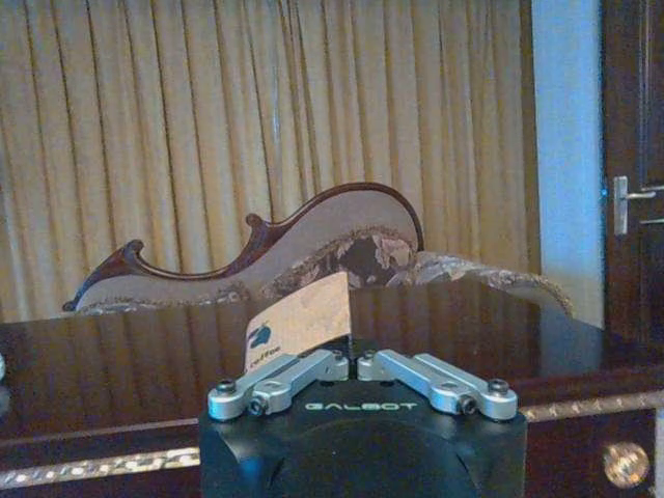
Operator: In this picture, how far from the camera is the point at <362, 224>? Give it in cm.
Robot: 186.8 centimetres.
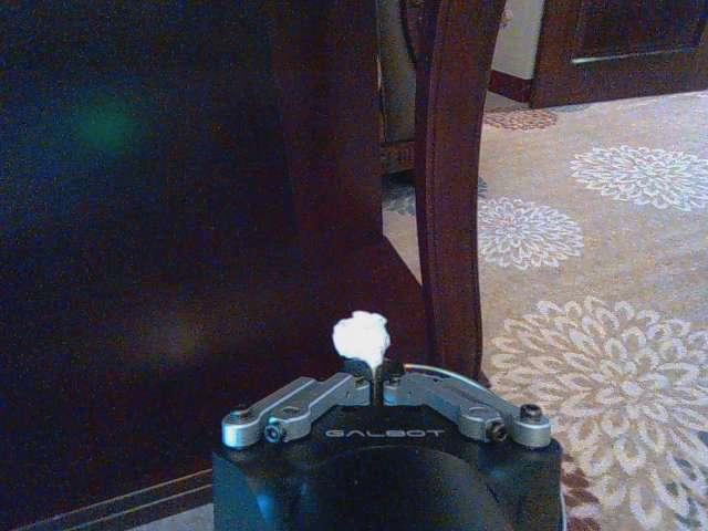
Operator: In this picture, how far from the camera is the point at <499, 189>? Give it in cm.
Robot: 122.8 centimetres.
